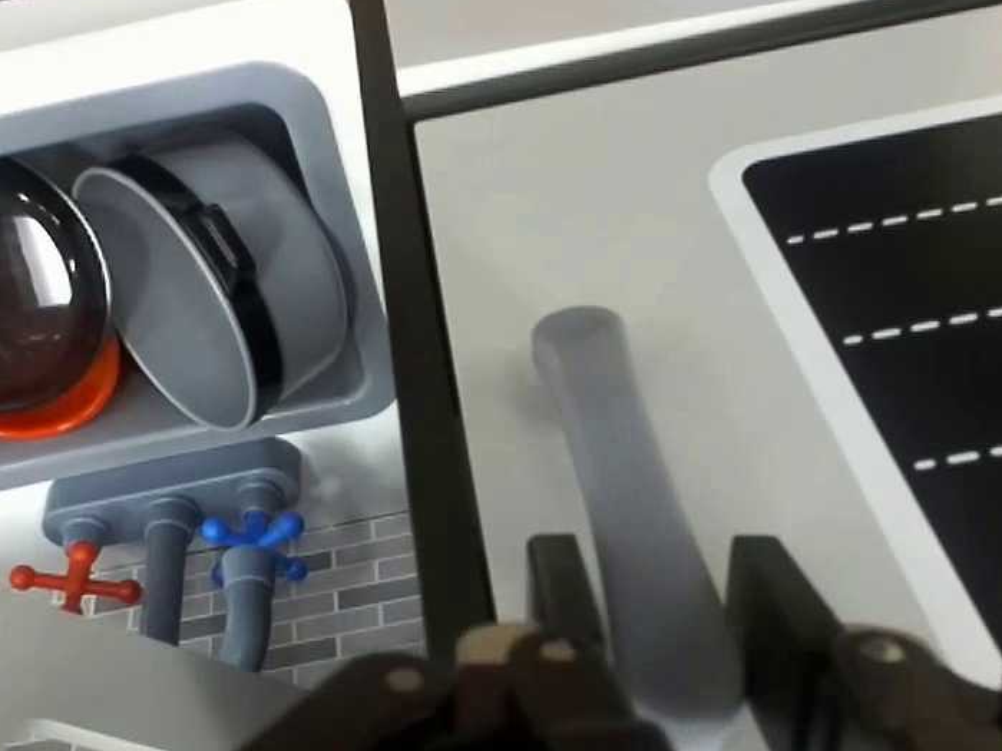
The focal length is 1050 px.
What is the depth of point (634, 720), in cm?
10.8
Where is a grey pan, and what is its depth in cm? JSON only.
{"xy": [212, 346], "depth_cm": 45.7}
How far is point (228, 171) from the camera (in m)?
0.414
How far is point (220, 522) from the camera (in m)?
0.482
